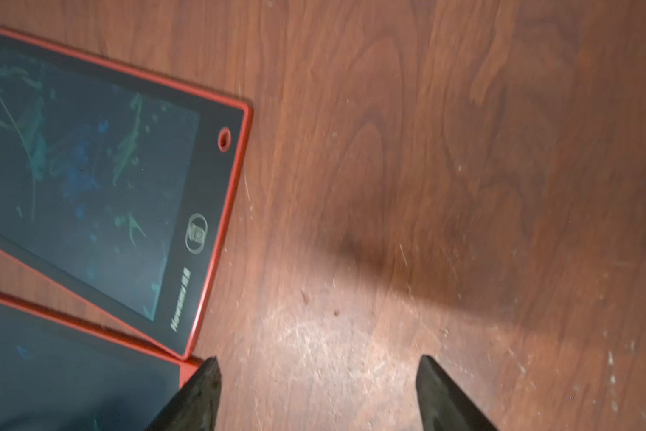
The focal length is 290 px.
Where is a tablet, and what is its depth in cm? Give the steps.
Location: (103, 155)
Endpoints: (58, 283), (123, 65)
Apparent span = sqrt((123 - 58)^2 + (283 - 65)^2) = 227 px
Actual span ≈ 14.1 cm
Depth = focal length * actual span / apparent span = 290 * 14.1 / 227 = 18.0 cm
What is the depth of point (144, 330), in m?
0.176
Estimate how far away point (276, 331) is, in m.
0.154
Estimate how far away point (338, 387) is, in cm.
14.7
